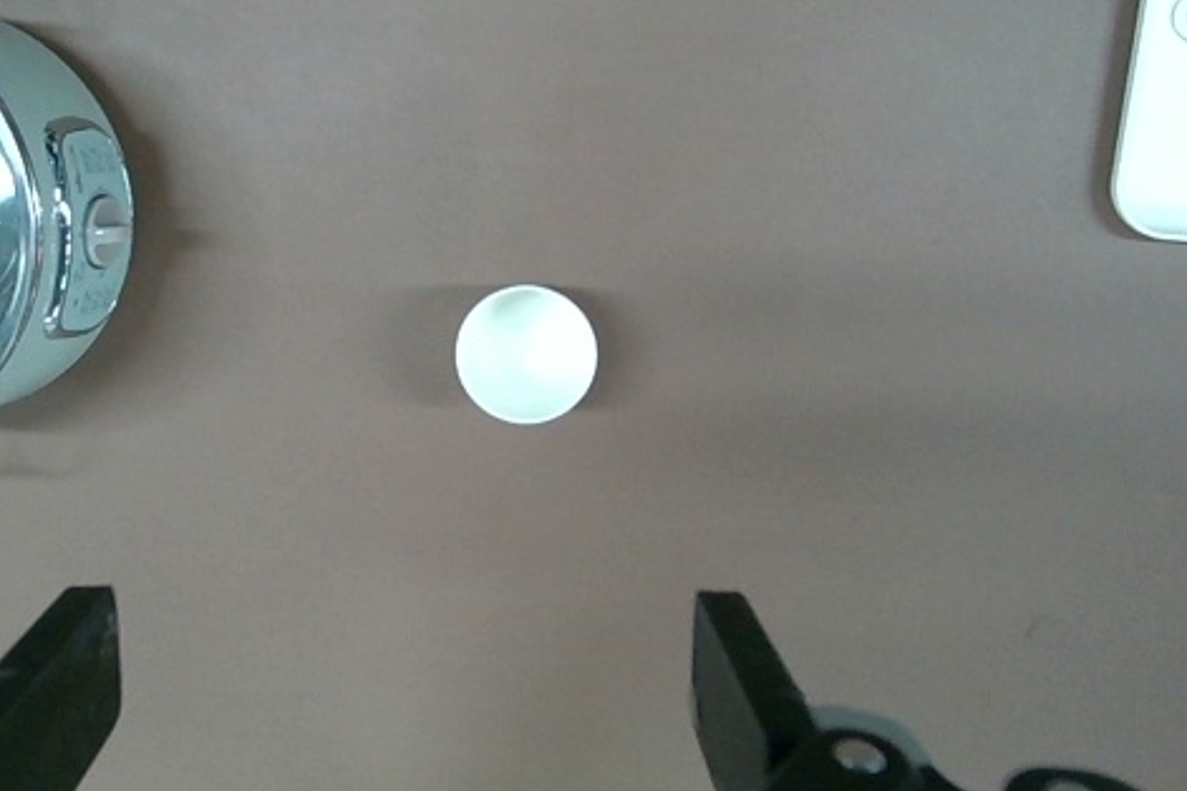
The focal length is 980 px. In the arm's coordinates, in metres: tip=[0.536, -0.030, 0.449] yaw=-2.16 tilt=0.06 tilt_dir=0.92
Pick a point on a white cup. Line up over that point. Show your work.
White cup: pixel (527, 351)
Spot straight below the gripper: (490, 330)
Gap right in the image ~ 0.020 m
Gap up in the image ~ -0.012 m
Image right, in the arm's axes = (cos(yaw), sin(yaw)) = (cos(-2.16), sin(-2.16)) = (-0.556, -0.831)
Image up, in the arm's axes = (-sin(yaw), cos(yaw)) = (0.831, -0.556)
Move = gap right * image right + gap up * image up = 0.020 * (-0.556, -0.831) + (-0.012) * (0.831, -0.556) = (-0.021, -0.010) m
New position = tip + move = (0.536, -0.030) + (-0.021, -0.010) = (0.515, -0.040) m
Distance to move = sqrt((-0.021)**2 + (-0.010)**2) = 0.023 m
Lined up before the move (within 0.02 m)? 0.023 >= 0.02, so no
